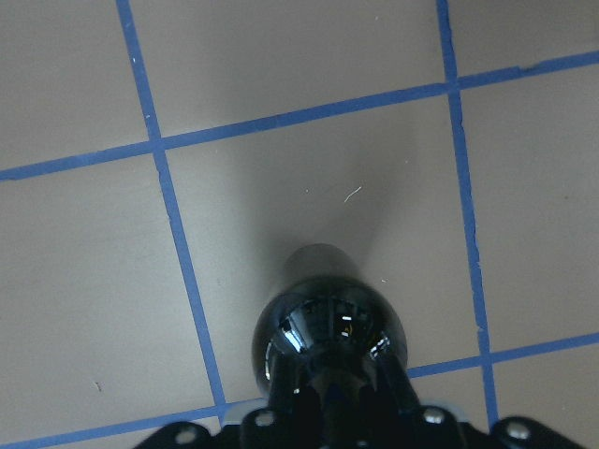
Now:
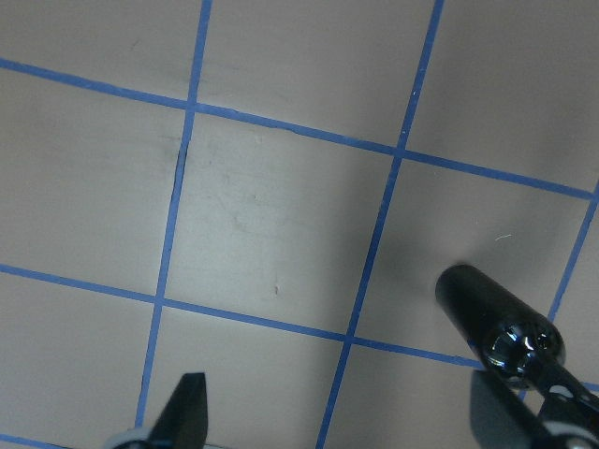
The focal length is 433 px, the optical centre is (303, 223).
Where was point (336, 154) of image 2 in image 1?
[79, 183]
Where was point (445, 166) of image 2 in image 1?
[225, 135]
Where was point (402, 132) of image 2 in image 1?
[147, 117]
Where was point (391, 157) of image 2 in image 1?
[150, 155]
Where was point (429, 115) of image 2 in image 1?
[169, 80]
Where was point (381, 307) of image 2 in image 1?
[241, 350]
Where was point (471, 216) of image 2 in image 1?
[295, 185]
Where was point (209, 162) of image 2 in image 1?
out of view
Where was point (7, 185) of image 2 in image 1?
out of view
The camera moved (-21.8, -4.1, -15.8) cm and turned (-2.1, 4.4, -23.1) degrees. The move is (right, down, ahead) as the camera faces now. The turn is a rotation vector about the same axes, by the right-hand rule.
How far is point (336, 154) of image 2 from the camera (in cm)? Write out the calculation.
Same point in image 1: (79, 183)
Lens distortion: small
With the camera's turn undone = (79, 183) rotated by (2.1, -4.4, 23.1) degrees = (73, 69)
Shift in x = 73 - 336 = -263 px
Pixels from centre = 73 - 303 = -230 px
Depth = (focal length × move right - pixels from centre × move ahead) / shift = (433 × (-21.8) - (-230) × (-15.8)) / (-263) = (-9439.4 - 3634) / (-263) = -13073.4 / (-263) = 49.7 cm
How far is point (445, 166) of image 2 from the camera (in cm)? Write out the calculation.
Same point in image 1: (225, 135)
Lens distortion: small
With the camera's turn undone = (225, 135) rotated by (2.1, -4.4, 23.1) degrees = (235, 87)
Shift in x = 235 - 445 = -210 px
Pixels from centre = 235 - 303 = -68 px
Depth = (focal length × move right - pixels from centre × move ahead) / shift = (433 × (-21.8) - (-68) × (-15.8)) / (-210) = (-9439.4 - 1074.4) / (-210) = -10513.8 / (-210) = 50.1 cm
